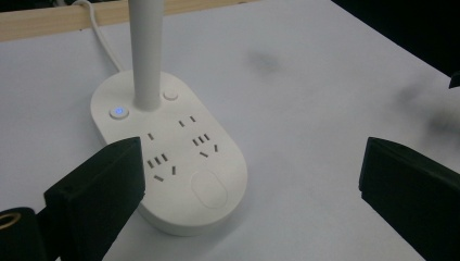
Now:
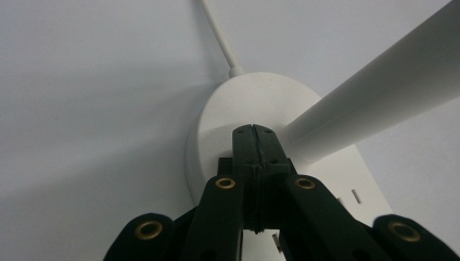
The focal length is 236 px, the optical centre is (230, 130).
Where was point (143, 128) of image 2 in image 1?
[68, 116]
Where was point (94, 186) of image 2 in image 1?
[41, 147]
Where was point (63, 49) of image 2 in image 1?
[13, 86]
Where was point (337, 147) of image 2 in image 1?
[151, 87]
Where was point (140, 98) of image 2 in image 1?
[65, 102]
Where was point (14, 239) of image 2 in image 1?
out of view
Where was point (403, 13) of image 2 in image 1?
[267, 15]
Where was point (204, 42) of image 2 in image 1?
[105, 65]
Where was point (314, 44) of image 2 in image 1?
[188, 49]
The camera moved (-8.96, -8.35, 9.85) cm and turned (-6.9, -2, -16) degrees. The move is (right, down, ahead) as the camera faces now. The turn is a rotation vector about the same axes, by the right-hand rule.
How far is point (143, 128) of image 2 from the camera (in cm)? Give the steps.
Same point in image 1: (68, 116)
Lens distortion: small
Without the rotation = (68, 116) rotated by (6.9, 2, 16) degrees = (90, 45)
Disparity in y = 45 - 128 = -83 px
Pixels from centre = 45 - 130 = -85 px
Depth = (focal length * move down - pixels from centre * move ahead) / disparity = (236 * (-8.35) - (-85) * 9.85) / (-83) = (-1970.6 - (-837.25)) / (-83) = -1133.35 / (-83) = 13.7 cm
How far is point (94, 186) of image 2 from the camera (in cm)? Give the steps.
Same point in image 1: (41, 147)
Lens distortion: small
Without the rotation = (41, 147) rotated by (6.9, 2, 16) degrees = (58, 68)
Disparity in y = 68 - 186 = -118 px
Pixels from centre = 68 - 130 = -62 px
Depth = (focal length * move down - pixels from centre * move ahead) / disparity = (236 * (-8.35) - (-62) * 9.85) / (-118) = (-1970.6 - (-610.7)) / (-118) = -1359.9 / (-118) = 11.5 cm
